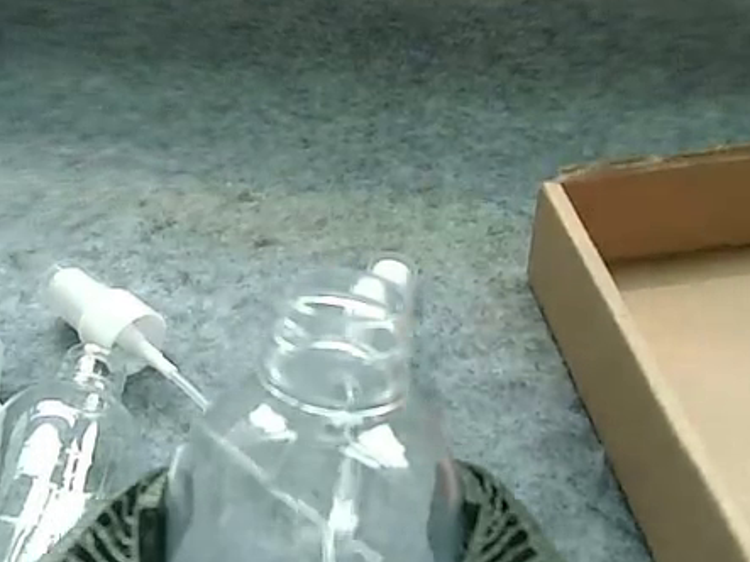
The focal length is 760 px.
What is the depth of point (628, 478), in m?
0.204
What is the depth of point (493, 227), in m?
0.282
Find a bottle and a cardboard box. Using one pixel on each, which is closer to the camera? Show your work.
Bottle: at (266, 498), depth ≈ 11.1 cm
Cardboard box: at (683, 273), depth ≈ 26.1 cm
Comparison: 11.1 < 26.1
Closer to the camera: bottle
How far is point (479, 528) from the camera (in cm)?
10.8
